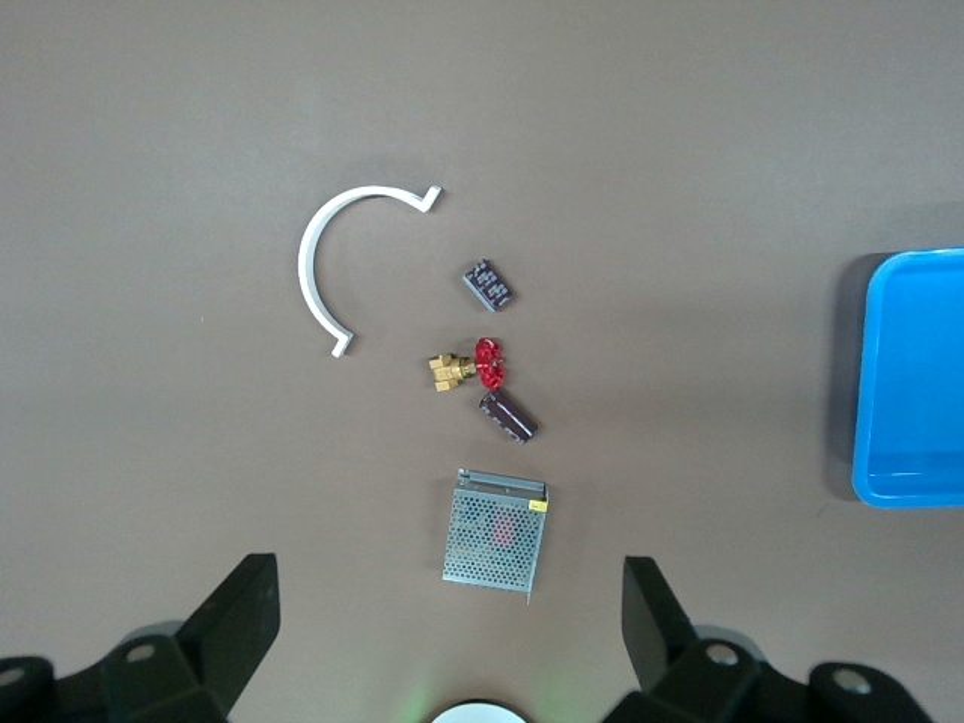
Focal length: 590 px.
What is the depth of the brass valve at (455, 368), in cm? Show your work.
Physical size ≈ 4.5 cm
Endpoints: (433, 375), (475, 363)
Apparent size = √((475 - 433)² + (375 - 363)²) = 44 px
Distance = focal length · physical size / apparent size = 590 · 4.5 / 44 = 60.3 cm
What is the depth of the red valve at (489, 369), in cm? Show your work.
Physical size ≈ 5.0 cm
Endpoints: (489, 338), (489, 387)
Apparent size = 387 - 338 = 49 px
Distance = focal length · physical size / apparent size = 590 · 5.0 / 49 = 60.2 cm
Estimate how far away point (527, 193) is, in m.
0.581
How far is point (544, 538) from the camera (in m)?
0.660
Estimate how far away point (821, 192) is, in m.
0.568
